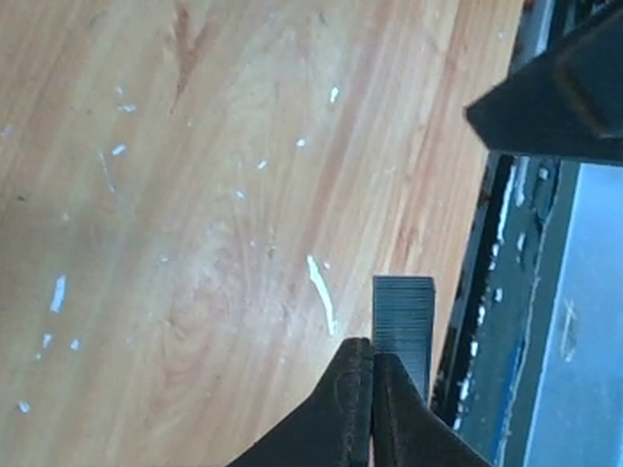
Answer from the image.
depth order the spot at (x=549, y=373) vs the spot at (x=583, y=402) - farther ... the spot at (x=583, y=402)
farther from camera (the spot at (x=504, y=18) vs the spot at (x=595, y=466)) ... the spot at (x=595, y=466)
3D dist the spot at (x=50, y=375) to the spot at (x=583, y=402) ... 0.507m
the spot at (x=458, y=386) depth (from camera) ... 0.366m
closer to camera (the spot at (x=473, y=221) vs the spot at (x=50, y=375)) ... the spot at (x=50, y=375)
